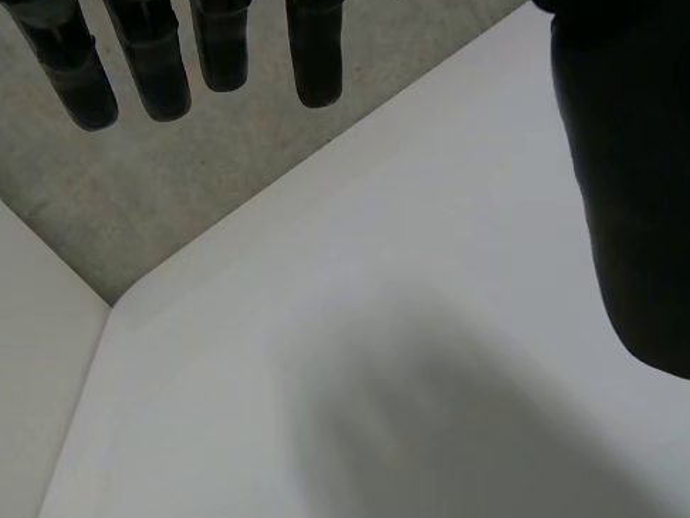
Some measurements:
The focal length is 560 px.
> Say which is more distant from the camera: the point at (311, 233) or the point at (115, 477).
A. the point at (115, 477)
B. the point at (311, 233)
B
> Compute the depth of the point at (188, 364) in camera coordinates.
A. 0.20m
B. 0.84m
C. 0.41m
C
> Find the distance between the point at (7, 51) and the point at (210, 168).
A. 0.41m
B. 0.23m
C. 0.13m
B
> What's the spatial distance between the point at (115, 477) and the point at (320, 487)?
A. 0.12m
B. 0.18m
B
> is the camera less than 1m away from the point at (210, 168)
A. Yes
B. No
A
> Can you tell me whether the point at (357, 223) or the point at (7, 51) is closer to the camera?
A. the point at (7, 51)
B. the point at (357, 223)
B
